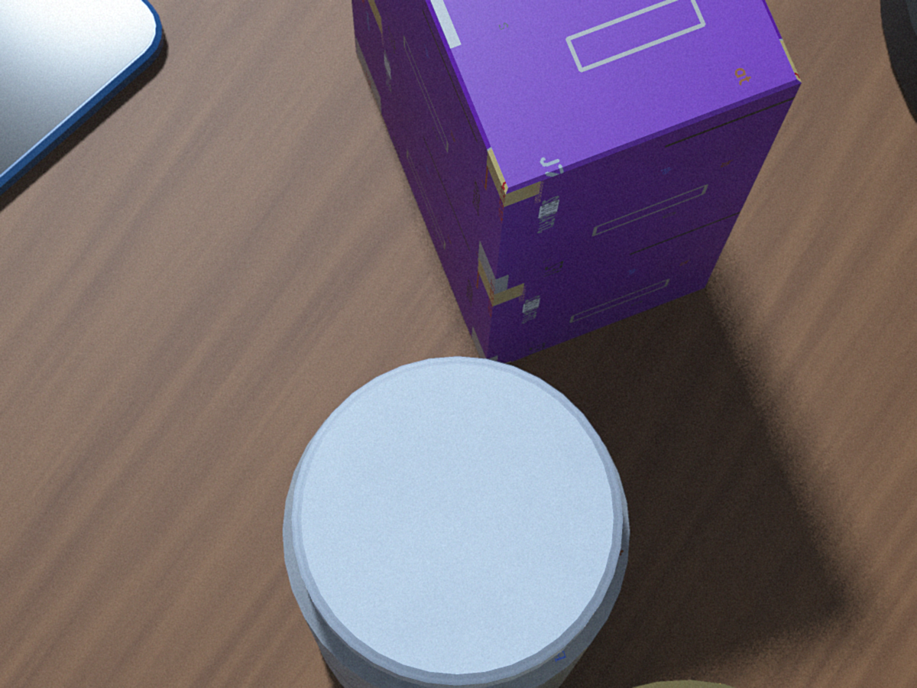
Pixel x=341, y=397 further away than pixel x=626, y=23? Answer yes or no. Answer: Yes.
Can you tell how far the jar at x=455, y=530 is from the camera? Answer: Around 46.4 centimetres.
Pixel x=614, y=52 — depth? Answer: Depth: 45.0 centimetres.
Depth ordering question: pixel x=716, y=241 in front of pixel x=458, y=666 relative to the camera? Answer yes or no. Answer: No.
